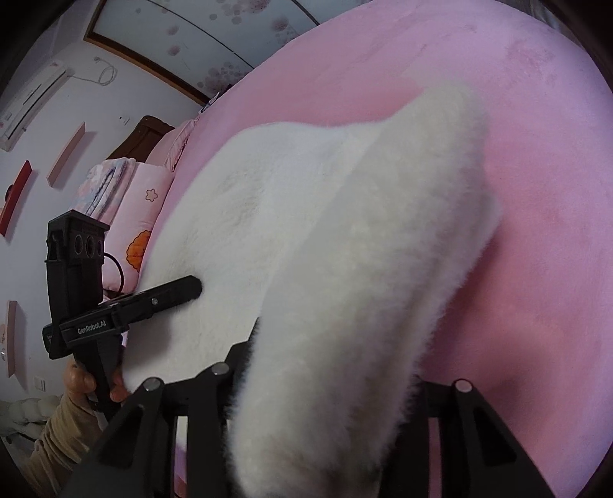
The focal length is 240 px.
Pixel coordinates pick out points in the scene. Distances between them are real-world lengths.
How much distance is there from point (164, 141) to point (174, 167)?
43.5 cm

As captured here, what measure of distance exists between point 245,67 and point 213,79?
1.215ft

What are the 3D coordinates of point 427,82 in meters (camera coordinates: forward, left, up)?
(0.189, -0.143, 0.216)

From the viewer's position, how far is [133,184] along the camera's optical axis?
2.655ft

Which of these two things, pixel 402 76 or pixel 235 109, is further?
pixel 235 109

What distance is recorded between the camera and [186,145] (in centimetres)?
115.5

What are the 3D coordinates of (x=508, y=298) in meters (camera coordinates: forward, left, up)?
(0.098, -0.116, -0.020)

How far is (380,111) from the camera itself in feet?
0.72

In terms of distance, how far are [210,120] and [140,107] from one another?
125.1cm

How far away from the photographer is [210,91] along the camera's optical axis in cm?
175.5

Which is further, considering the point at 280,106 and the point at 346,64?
the point at 280,106

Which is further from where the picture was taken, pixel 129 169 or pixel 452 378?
pixel 129 169

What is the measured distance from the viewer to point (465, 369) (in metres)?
0.10

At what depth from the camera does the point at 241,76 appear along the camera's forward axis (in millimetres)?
1585

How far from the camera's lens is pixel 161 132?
1.39 meters

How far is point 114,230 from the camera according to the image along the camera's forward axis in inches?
28.80

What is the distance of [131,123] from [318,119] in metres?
2.06

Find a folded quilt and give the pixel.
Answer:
(110, 185)
